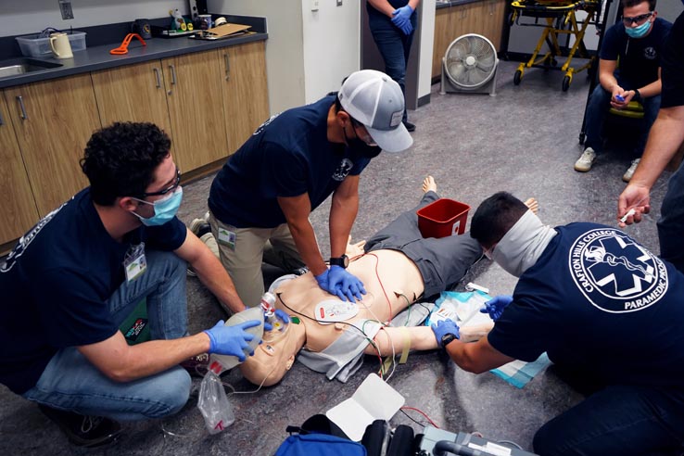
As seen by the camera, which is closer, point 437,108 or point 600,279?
point 600,279

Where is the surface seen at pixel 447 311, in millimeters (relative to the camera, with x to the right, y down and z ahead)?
(412, 328, 2055)

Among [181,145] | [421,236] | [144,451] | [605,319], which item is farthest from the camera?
[181,145]

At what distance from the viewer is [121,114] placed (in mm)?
2783

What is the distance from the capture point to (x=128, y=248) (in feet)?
4.83

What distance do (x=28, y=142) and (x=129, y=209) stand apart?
1.46 m

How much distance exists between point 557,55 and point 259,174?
205 inches

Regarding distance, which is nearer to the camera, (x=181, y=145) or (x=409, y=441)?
(x=409, y=441)

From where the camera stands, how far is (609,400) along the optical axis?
141 cm

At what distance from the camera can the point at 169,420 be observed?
65.7 inches

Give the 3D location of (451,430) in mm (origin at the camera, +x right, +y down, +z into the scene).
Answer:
(342, 631, 1635)

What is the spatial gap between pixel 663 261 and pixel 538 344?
40 centimetres

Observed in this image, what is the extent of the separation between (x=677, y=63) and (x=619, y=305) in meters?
0.93

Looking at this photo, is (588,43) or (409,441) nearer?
(409,441)

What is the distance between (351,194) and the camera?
6.77 feet

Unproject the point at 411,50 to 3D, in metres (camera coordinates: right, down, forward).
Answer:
(0.58, -1.48, 4.37)

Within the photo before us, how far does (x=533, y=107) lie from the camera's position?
4711 millimetres

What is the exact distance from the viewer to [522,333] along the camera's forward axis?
133 cm

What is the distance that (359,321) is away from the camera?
1812 mm

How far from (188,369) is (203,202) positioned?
1.42 m

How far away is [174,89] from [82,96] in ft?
1.78

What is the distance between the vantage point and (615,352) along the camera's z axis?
51.9 inches

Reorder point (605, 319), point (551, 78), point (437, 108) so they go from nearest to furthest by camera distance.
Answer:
point (605, 319)
point (437, 108)
point (551, 78)
